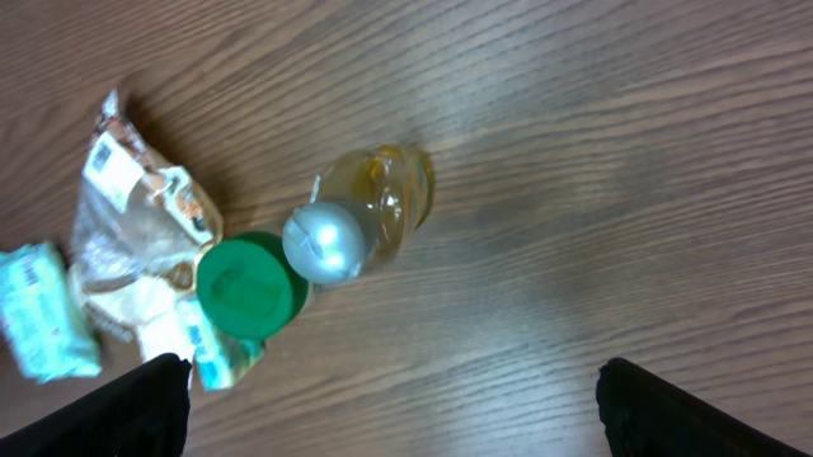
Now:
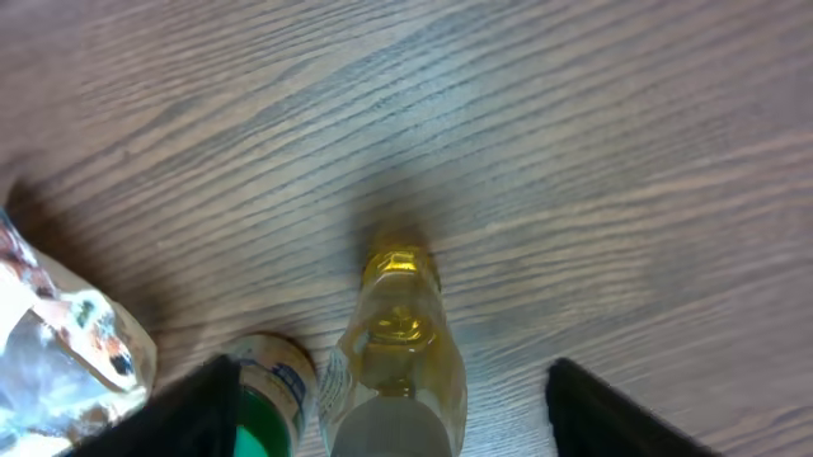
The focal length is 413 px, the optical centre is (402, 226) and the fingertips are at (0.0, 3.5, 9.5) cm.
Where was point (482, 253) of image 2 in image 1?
[471, 153]
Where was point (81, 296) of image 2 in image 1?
[171, 171]
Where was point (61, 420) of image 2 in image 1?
[163, 266]
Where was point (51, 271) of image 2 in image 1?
[152, 155]
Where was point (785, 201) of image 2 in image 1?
[760, 111]
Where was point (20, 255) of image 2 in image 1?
[133, 143]
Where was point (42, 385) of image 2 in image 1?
[149, 236]
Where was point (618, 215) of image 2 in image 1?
[592, 122]
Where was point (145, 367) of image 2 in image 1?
[213, 228]
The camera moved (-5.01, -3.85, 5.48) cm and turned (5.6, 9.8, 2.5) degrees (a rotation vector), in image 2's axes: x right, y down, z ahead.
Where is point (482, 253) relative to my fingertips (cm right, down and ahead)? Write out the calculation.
Same point in image 1: (471, 153)
Lens distortion: small
With the camera's turn undone = (471, 153) rotated by (-5.6, -9.8, -2.5) degrees = (397, 193)
Disparity in x = 397 - 482 = -85 px
Pixels from centre = 397 - 402 = -5 px
Depth = (focal length · move right - pixels from centre · move ahead) / disparity = (413 · (-5.01) - (-5) · 5.48) / (-85) = (-2069.13 - (-27.4)) / (-85) = -2041.73 / (-85) = 24.0 cm
Right of the camera = (x - centre x) · depth / focal length = (482 - 402) · 24.0 / 413 = 4.6 cm
Down from the camera = (y - centre y) · depth / focal length = (253 - 226) · 24.0 / 413 = 1.6 cm
Offset = (right, down, depth) - fingertips = (4.6, 1.6, 24.0) - (0.0, 3.5, 9.5) = (4.6, -1.9, 14.5) cm
Between the fingers? no
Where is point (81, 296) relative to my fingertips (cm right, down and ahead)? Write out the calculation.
Same point in image 1: (171, 171)
Lens distortion: small
With the camera's turn undone = (171, 171) rotated by (-5.6, -9.8, -2.5) degrees = (68, 220)
Disparity in y = 220 - 296 = -76 px
Pixels from centre = 220 - 226 = -6 px
Depth = (focal length · move down - pixels from centre · move ahead) / disparity = (413 · (-3.85) - (-6) · 5.48) / (-76) = (-1590.05 - (-32.88)) / (-76) = -1557.17 / (-76) = 20.5 cm
Right of the camera ≈ -16.1 cm
Down from the camera ≈ 3.5 cm
Offset = (right, down, depth) - fingertips = (-16.1, 3.5, 20.5) - (0.0, 3.5, 9.5) = (-16.1, 0.0, 11.0) cm
Between the fingers? no
